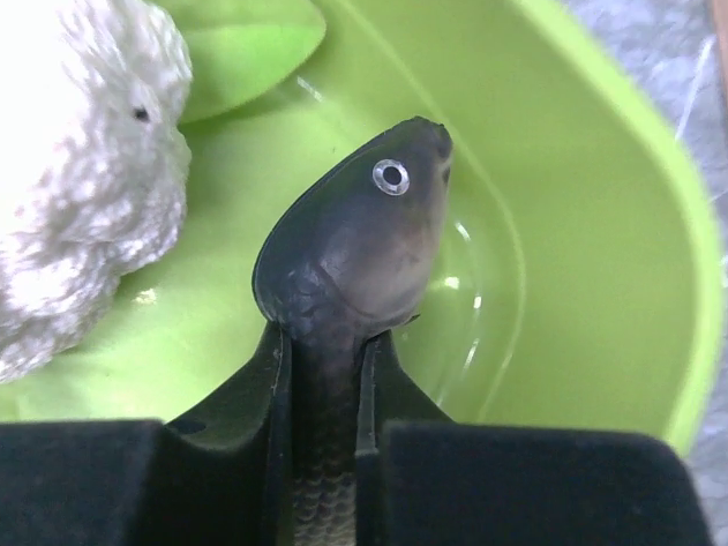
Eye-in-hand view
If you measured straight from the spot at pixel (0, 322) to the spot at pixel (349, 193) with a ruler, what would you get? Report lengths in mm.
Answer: 78mm
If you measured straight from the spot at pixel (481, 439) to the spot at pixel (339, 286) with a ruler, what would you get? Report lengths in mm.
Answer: 81mm
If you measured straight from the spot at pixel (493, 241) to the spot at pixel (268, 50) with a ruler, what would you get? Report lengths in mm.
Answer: 103mm
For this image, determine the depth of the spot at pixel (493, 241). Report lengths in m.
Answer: 0.190m
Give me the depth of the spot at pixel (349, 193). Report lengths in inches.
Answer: 4.8in
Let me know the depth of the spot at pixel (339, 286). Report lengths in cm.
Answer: 11.9cm
